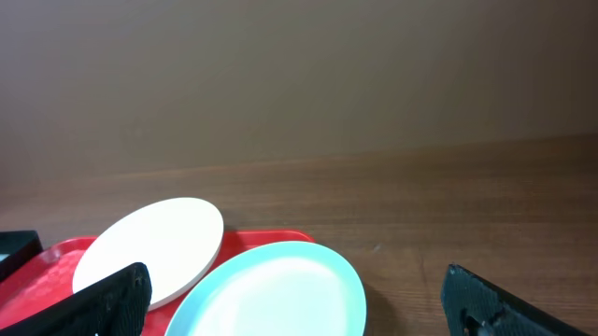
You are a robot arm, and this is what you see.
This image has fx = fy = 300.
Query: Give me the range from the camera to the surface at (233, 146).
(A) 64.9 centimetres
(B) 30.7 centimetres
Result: A
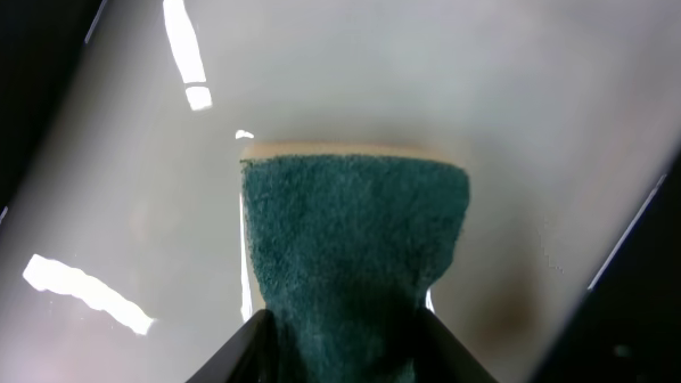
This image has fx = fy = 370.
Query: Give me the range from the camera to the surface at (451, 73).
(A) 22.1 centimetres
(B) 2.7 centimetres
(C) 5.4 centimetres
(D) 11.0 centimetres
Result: D
